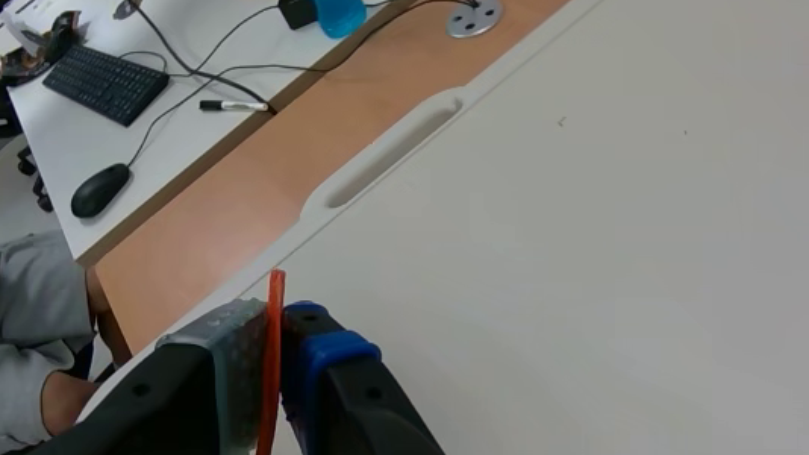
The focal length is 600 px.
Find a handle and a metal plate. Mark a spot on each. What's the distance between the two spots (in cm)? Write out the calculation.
Handle: at (440, 108), depth ~ 37.3 cm
Metal plate: at (470, 21), depth ~ 74.8 cm
Gap in the image plane ~ 26.2 cm
Depth gap = 74.8 - 37.3 = 37.5 cm
Total distance = sqrt(gap in the image plane**2 + depth gap**2) = sqrt(26.2**2 + 37.5**2) = 45.7 cm
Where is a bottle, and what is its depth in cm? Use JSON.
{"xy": [343, 11], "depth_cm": 82.6}
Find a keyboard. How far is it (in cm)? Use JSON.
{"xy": [117, 87], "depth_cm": 102.6}
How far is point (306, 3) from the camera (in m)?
0.861
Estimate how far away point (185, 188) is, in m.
0.823
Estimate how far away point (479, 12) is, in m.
0.749
